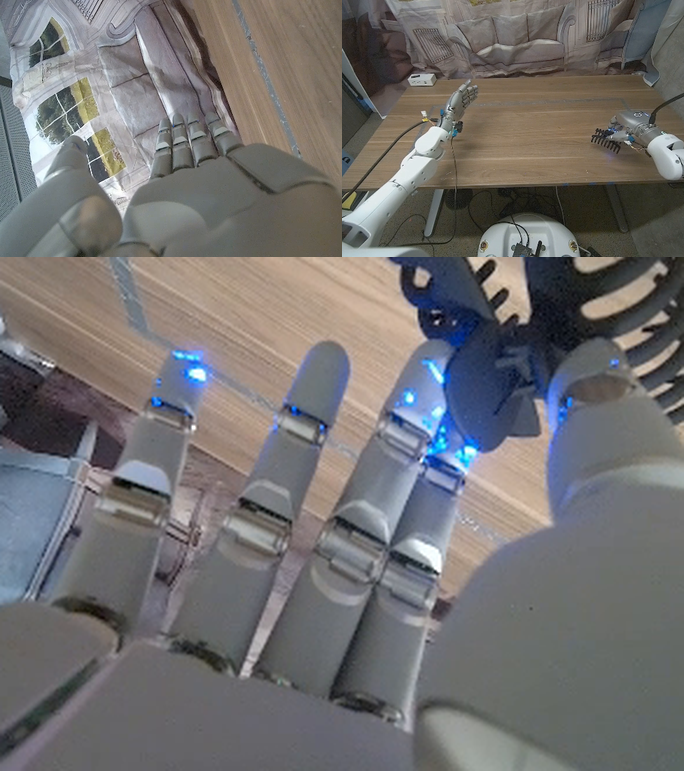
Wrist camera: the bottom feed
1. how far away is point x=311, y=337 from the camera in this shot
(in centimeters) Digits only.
34.9
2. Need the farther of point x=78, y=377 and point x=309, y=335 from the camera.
point x=78, y=377
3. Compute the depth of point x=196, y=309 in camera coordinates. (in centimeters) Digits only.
38.9
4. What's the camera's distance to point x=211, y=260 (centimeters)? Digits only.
32.9
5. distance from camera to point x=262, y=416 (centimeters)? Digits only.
50.7
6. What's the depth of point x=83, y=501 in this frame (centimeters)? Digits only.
66.4
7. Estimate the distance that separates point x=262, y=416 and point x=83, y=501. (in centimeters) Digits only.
31.1
